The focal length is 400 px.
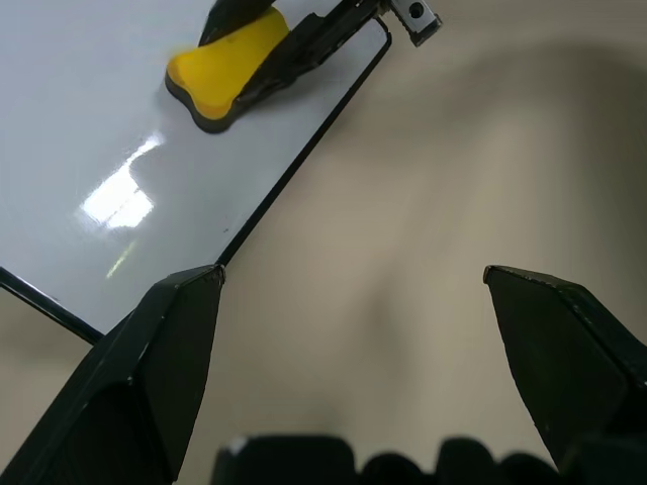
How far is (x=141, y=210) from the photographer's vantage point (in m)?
0.17

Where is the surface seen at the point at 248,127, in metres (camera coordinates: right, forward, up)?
(-0.039, 0.208, 0.061)

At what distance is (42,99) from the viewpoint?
6.27 inches

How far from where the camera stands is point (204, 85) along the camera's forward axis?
0.592ft

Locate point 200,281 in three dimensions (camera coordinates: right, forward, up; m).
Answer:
(-0.027, 0.087, -0.008)

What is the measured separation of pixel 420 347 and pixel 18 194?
174 millimetres

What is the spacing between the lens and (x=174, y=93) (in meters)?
0.19

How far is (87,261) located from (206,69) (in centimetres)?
9.9

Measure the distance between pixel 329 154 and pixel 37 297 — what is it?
0.16m

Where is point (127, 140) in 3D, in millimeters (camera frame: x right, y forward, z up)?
(-86, 174, 46)

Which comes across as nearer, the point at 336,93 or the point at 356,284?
the point at 356,284

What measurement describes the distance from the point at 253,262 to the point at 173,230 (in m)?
0.04

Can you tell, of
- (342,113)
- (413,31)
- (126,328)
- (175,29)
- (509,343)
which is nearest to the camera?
(126,328)

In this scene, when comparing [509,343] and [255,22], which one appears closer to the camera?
[509,343]

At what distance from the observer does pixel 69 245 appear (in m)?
0.15

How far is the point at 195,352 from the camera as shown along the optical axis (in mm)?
81

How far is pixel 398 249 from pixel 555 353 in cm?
13.4

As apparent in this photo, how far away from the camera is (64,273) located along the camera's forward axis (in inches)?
5.83

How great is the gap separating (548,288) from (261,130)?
170 millimetres

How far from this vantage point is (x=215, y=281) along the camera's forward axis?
10.0 centimetres

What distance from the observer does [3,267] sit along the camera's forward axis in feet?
0.45

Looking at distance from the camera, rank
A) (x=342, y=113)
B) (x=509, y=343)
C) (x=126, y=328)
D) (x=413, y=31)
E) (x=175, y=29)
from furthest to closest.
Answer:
(x=342, y=113) → (x=175, y=29) → (x=413, y=31) → (x=509, y=343) → (x=126, y=328)
